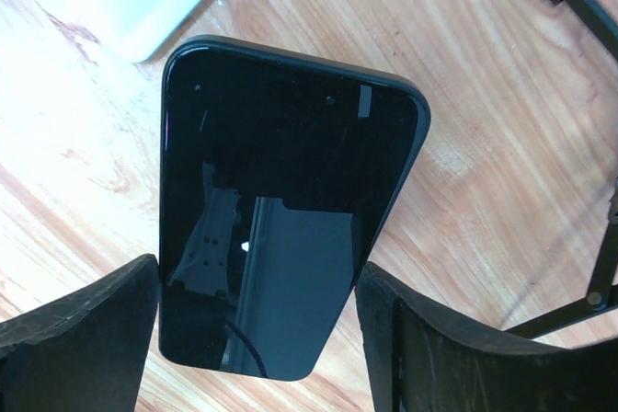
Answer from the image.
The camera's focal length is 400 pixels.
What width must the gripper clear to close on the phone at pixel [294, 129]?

70 mm

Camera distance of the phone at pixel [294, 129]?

106 mm

